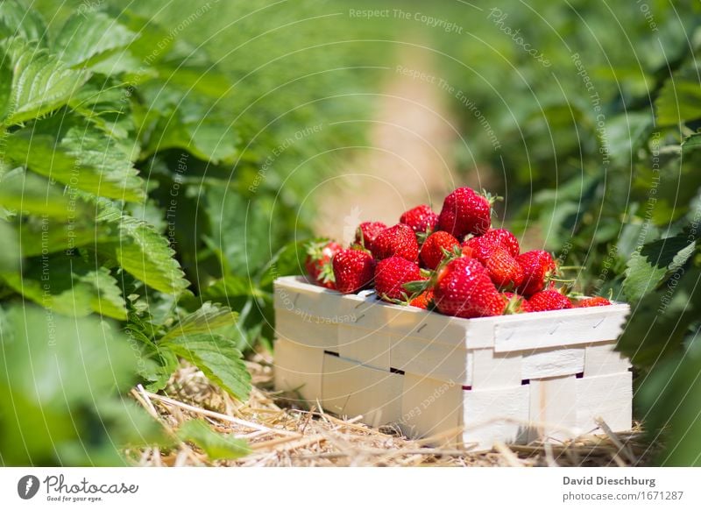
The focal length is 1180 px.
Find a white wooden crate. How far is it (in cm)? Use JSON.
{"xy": [453, 366], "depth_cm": 71.6}
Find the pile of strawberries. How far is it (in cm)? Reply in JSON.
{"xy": [444, 264], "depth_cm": 73.4}
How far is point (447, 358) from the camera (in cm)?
72.0
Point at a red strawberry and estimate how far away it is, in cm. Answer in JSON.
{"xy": [467, 291], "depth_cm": 70.6}
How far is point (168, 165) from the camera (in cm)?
93.1
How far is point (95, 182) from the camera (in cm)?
69.6
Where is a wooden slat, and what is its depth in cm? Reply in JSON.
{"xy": [559, 328], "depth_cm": 73.2}
